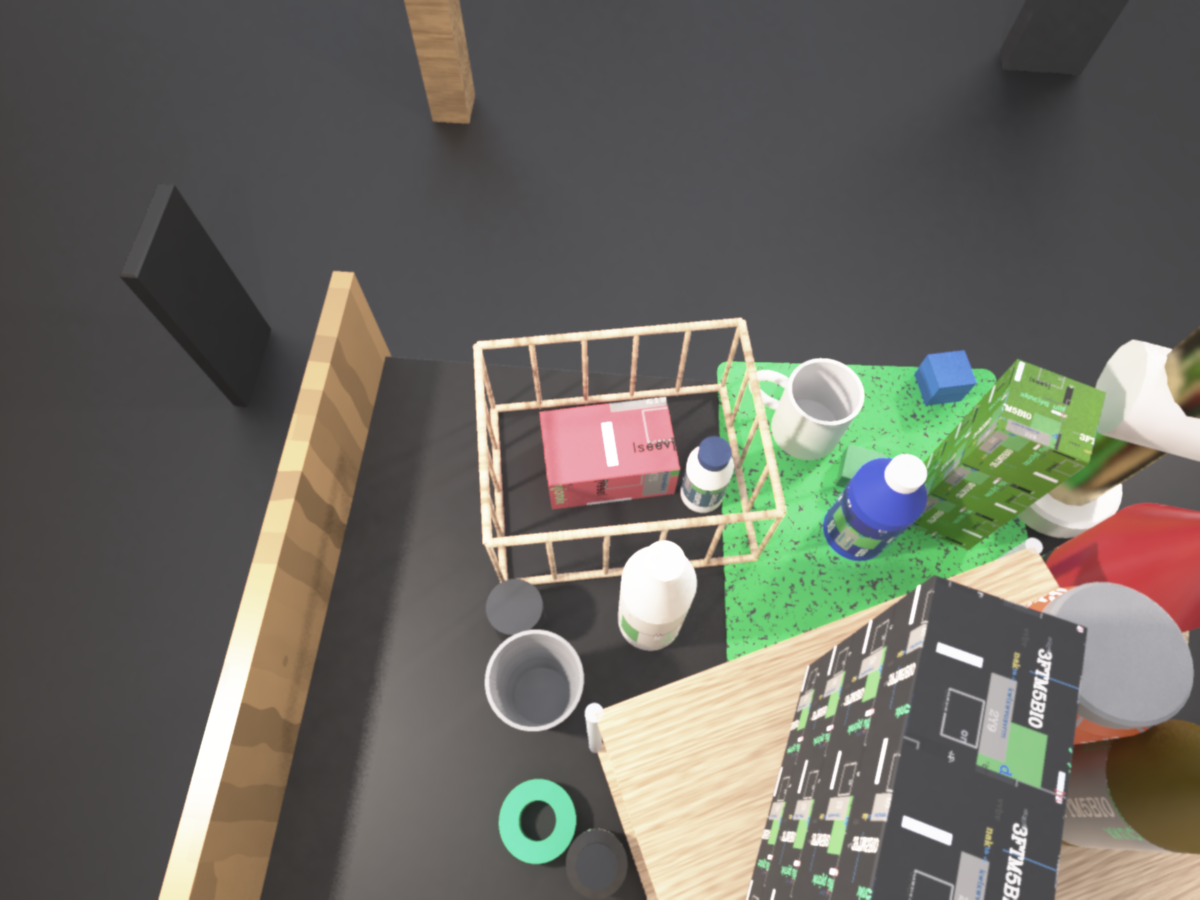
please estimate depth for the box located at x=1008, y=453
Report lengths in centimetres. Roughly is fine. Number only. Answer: 63
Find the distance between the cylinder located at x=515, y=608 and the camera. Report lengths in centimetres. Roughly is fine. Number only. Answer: 71
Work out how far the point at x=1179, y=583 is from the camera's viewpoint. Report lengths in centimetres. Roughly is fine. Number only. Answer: 51
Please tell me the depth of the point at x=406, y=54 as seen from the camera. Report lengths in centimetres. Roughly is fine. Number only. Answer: 241
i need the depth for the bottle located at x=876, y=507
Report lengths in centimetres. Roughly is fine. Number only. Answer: 69
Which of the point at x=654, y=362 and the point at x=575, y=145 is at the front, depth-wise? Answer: point at x=654, y=362
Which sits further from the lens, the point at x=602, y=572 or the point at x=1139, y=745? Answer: point at x=602, y=572
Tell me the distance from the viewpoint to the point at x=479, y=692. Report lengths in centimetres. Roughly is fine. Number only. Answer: 73
